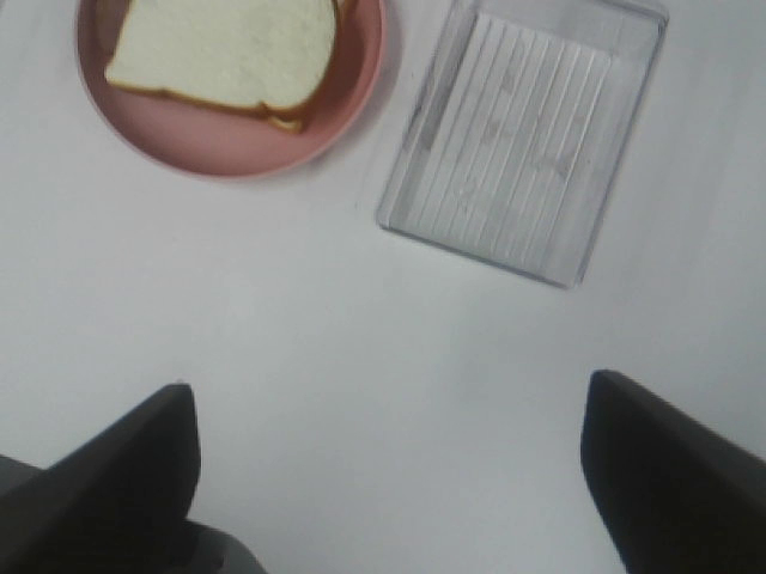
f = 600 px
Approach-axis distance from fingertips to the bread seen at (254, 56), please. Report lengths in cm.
29.7 cm
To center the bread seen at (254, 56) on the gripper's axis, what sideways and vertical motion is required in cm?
7.4 cm to the left, 6.0 cm up
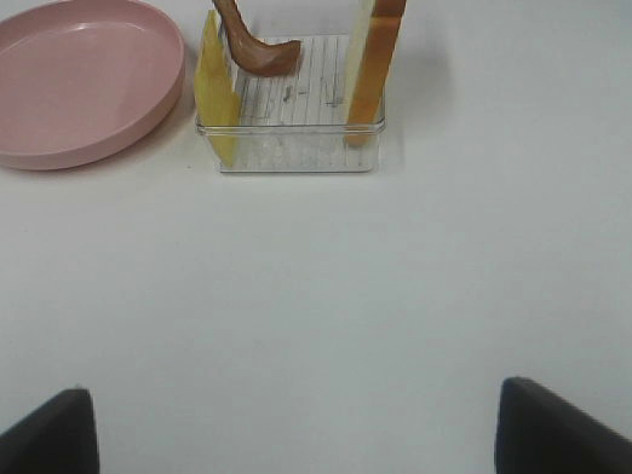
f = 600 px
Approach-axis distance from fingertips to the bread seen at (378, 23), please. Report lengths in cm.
30.2 cm
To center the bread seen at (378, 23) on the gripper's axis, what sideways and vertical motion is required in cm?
6.0 cm to the right, 7.9 cm up
